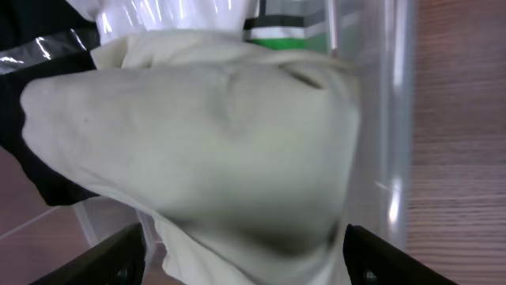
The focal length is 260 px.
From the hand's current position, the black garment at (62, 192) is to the left.
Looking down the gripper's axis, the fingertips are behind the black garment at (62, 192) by 9.4 cm.
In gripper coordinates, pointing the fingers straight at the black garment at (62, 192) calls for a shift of 15.1 cm to the left and 5.0 cm down.
